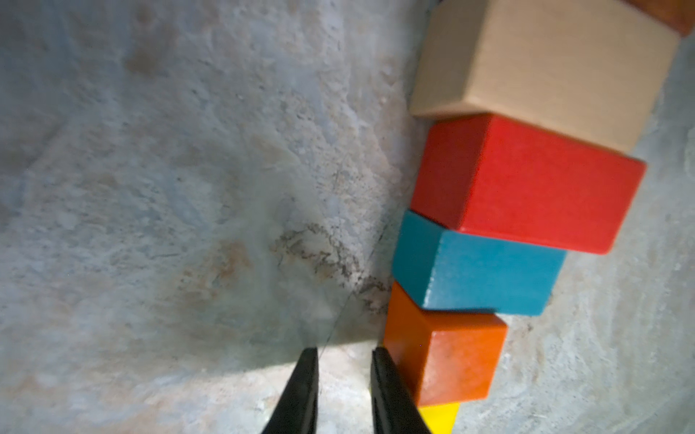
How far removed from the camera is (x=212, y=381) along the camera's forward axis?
9.5cm

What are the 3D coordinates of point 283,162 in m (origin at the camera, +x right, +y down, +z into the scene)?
(-0.019, -0.018, 0.079)

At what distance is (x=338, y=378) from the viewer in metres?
0.11

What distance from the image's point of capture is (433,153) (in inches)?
3.16

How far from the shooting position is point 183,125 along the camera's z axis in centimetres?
7.1

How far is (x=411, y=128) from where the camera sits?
8.5 centimetres

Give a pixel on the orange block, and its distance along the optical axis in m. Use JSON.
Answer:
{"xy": [447, 357], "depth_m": 0.076}

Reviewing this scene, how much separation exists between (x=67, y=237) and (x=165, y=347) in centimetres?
4.5

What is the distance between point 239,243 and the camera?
83mm

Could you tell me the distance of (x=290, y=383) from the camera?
0.07 metres

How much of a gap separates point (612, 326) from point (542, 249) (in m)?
0.12

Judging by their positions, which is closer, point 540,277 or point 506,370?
point 540,277

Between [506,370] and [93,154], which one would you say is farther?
[506,370]

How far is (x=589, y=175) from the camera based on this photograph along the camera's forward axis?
0.227 feet

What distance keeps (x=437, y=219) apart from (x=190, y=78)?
0.08 m

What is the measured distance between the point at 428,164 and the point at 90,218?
106 millimetres

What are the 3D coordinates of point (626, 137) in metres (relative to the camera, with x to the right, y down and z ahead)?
(0.080, -0.022, 0.068)

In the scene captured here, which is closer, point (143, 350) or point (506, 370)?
point (143, 350)
